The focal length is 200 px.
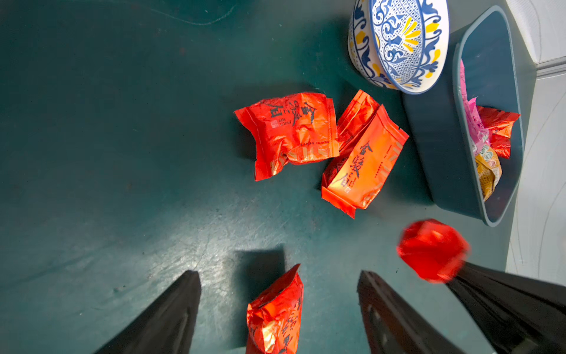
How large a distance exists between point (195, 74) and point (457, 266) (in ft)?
0.826

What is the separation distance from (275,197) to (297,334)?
115 mm

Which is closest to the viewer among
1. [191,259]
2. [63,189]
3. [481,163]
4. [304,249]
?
[63,189]

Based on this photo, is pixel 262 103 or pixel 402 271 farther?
pixel 402 271

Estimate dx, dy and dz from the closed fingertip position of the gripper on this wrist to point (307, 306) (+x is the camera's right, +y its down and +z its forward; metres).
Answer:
(0.027, 0.078, 0.109)

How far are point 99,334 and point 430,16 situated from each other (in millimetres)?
371

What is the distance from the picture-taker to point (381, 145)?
0.197 m

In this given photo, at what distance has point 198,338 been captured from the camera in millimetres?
155

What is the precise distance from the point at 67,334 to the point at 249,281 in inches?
4.53

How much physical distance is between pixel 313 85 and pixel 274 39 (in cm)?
5.1

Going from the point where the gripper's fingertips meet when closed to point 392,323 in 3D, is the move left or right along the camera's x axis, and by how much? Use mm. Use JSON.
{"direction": "right", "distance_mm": 39}

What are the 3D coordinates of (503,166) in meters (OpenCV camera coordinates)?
(0.354, -0.010, 0.314)

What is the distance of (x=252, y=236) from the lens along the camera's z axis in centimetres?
17.2

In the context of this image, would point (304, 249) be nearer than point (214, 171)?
No

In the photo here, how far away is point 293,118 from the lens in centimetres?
15.4

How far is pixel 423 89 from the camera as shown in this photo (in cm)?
18.8

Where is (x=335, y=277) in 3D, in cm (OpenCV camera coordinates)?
(6.0, 10.8, 22.0)

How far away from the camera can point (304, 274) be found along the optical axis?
0.200m

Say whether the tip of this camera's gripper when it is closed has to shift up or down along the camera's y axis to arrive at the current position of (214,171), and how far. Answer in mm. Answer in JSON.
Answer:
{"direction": "up", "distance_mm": 52}

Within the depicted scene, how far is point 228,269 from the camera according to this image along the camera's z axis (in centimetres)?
16.3

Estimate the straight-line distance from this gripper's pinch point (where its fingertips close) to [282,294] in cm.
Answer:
7.2

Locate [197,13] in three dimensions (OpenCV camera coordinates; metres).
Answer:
(-0.060, -0.107, 0.142)

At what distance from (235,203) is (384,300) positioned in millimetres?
119

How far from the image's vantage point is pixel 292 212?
0.189m

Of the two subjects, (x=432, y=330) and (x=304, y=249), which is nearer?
(x=432, y=330)

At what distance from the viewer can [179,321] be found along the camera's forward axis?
0.078 metres

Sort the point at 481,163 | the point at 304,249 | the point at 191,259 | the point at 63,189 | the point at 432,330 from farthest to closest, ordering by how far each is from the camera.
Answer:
the point at 481,163, the point at 304,249, the point at 191,259, the point at 63,189, the point at 432,330
